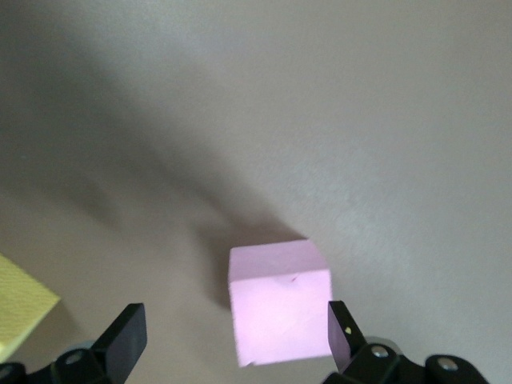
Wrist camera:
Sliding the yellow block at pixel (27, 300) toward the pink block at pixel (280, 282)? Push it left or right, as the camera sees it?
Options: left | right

right

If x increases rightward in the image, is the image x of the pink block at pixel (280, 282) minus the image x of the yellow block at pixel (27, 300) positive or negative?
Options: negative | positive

positive

